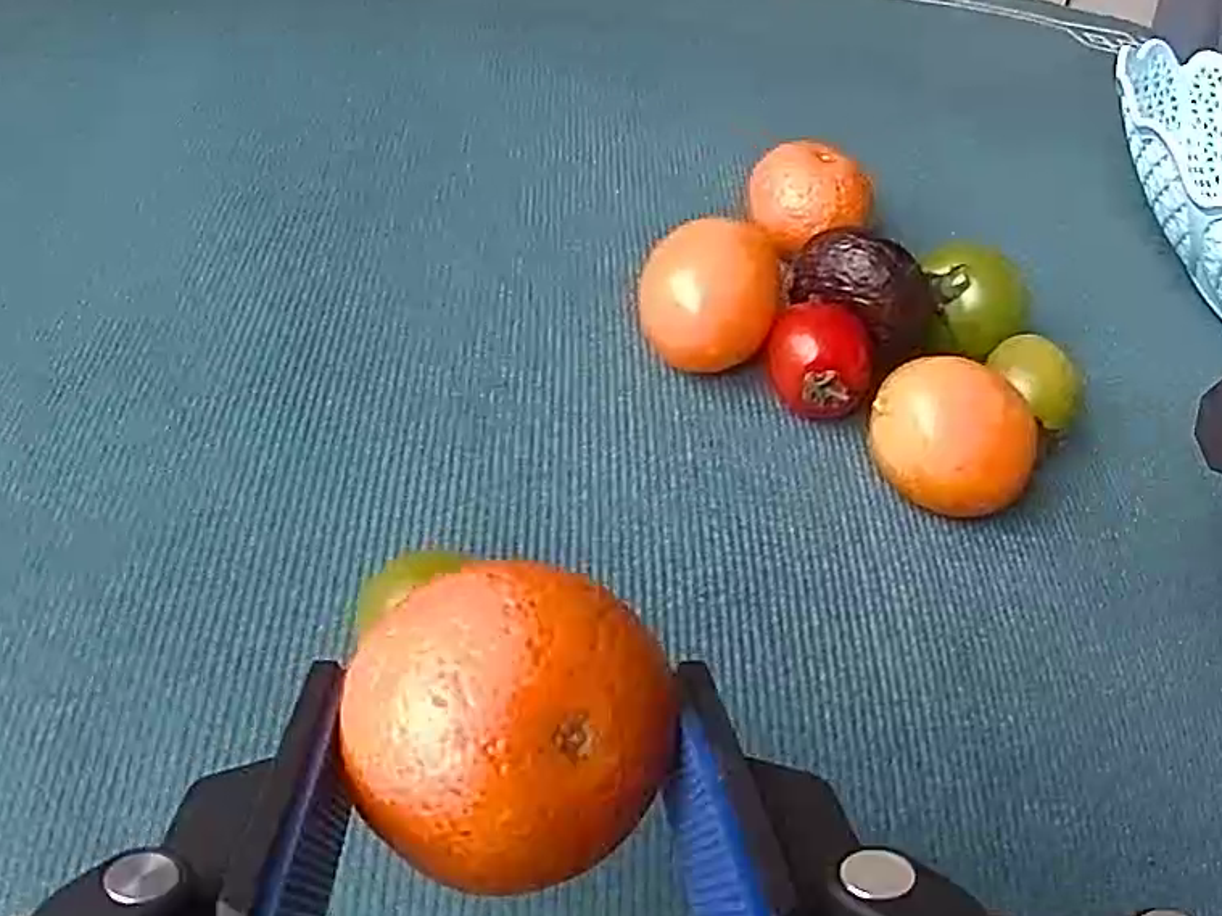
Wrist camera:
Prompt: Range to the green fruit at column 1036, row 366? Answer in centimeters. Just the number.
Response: 23.1

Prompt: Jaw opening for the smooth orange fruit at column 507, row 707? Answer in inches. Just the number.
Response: 1.5

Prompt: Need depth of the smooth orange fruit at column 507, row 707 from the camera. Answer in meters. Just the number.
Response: 0.099

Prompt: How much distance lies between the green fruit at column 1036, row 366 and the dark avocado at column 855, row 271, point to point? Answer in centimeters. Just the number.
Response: 5.6

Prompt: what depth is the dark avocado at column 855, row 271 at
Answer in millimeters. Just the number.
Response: 234

